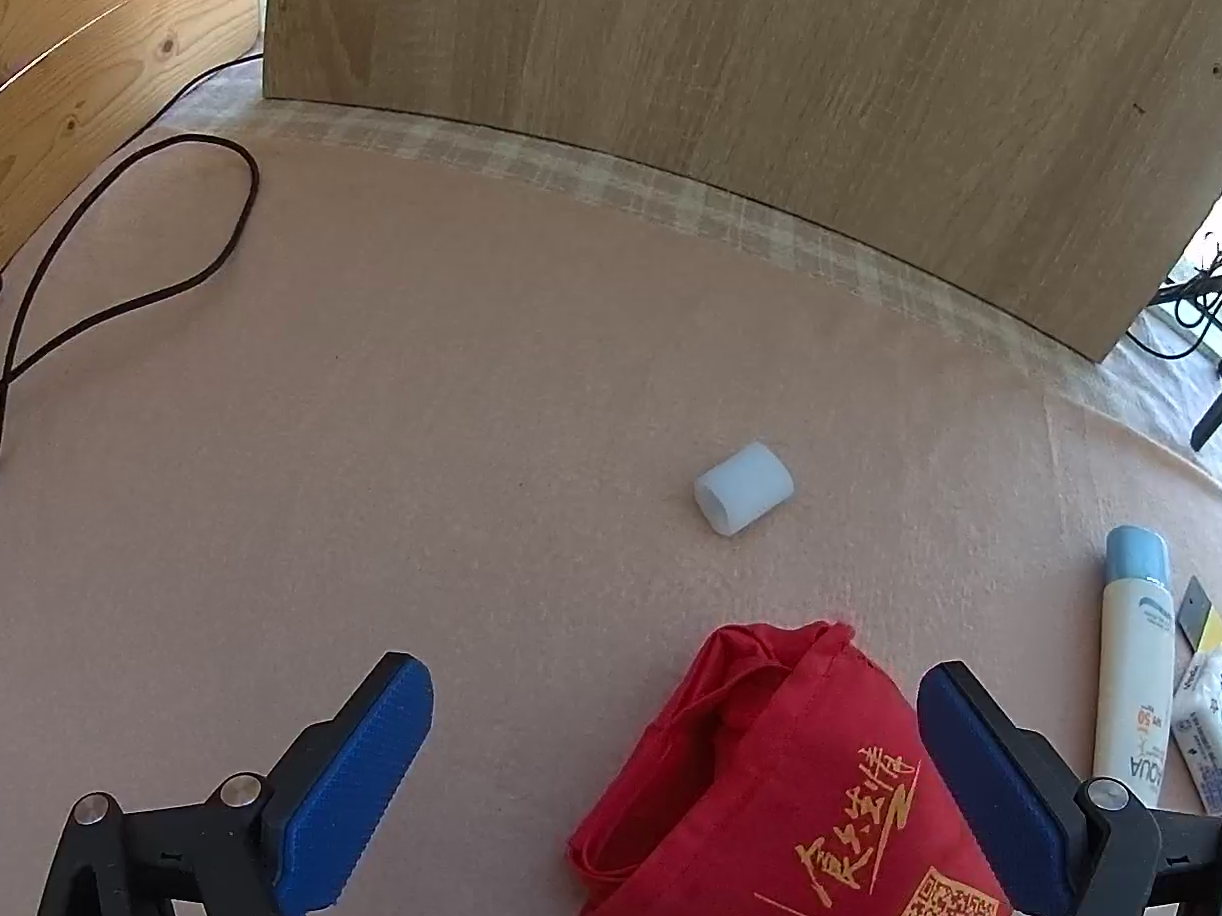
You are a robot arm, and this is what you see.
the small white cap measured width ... 0.021m
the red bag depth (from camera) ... 0.114m
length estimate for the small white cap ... 0.031m
